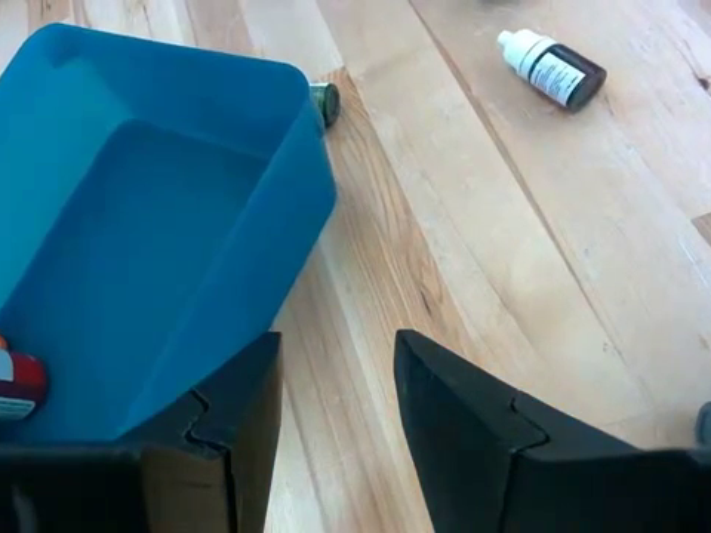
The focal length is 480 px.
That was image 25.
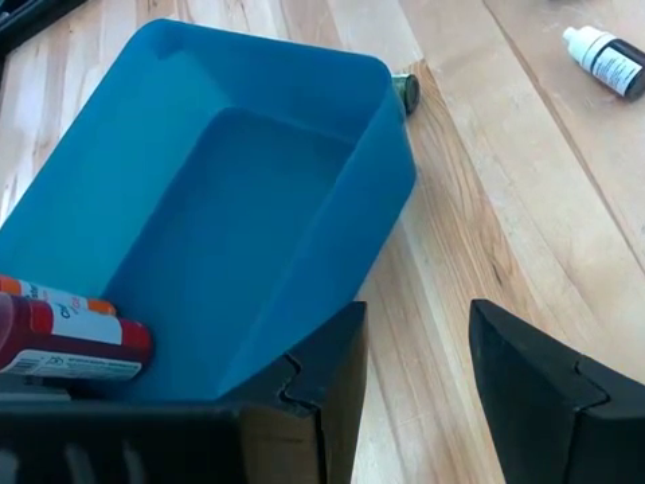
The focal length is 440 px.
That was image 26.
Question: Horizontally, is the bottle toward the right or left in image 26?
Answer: left

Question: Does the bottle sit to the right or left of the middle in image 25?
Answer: right

